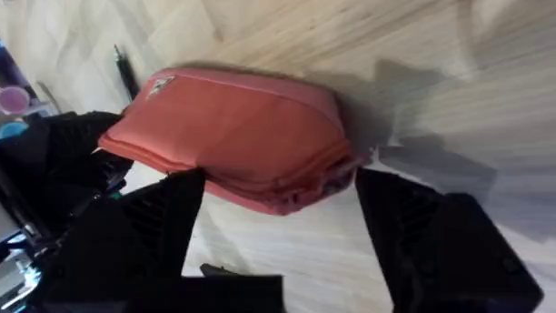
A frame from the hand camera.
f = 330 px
What's the distance from my viewpoint to the dark pen seen at (124, 70) (centimetres)?
40.0 cm
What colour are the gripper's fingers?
The gripper's fingers are black.
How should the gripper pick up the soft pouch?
Close the fingers gently around its sides and lift it slowly, since it is soft and may bend or slip.
Which of the bag seen at (228, 129) and point (174, 103) is the camera farther from?
point (174, 103)
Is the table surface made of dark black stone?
No, it's light with a wood-grain look.
If I'm looking through this camera, how far away is point (233, 116) (centimetres)?
22.5 cm
